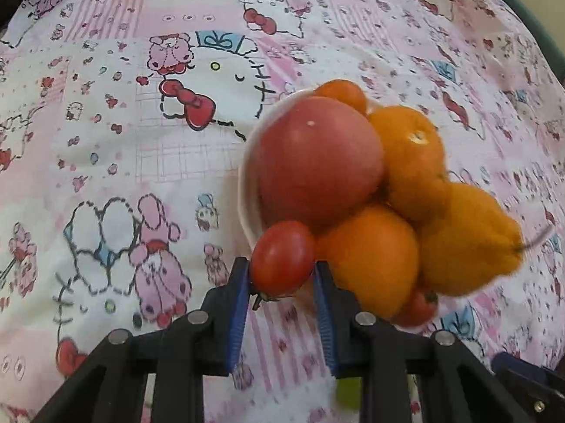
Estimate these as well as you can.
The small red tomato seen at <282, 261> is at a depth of 0.105 m.
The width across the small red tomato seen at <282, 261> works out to 0.026 m.
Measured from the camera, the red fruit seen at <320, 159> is 0.132 m away.
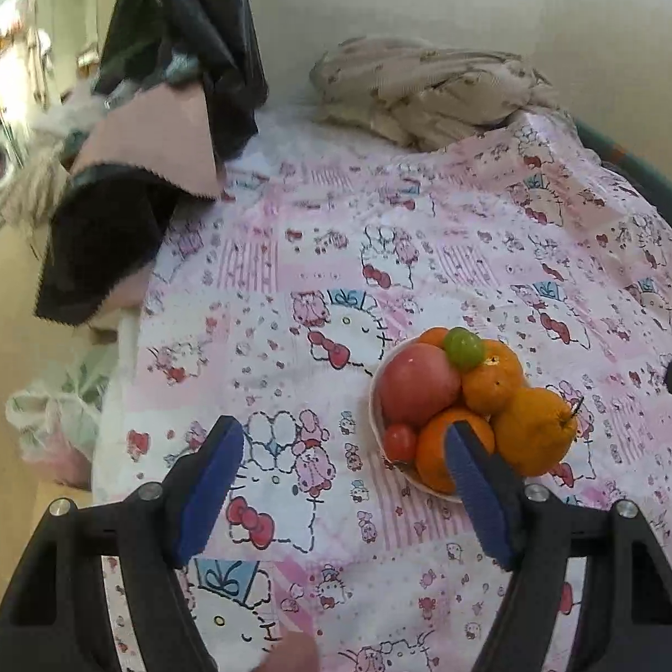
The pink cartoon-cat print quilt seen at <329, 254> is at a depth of 0.496 m.
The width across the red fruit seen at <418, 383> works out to 0.074 m.
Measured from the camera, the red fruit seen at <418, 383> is 0.287 m away.
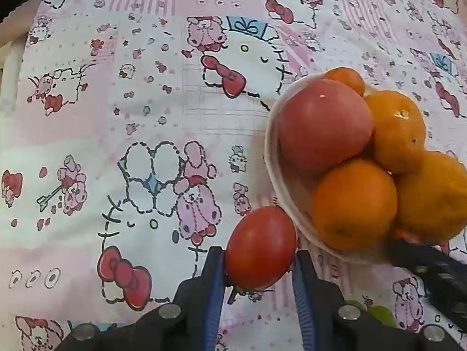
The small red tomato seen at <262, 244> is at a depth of 0.112 m.
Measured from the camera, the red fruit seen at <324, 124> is 0.204 m away.
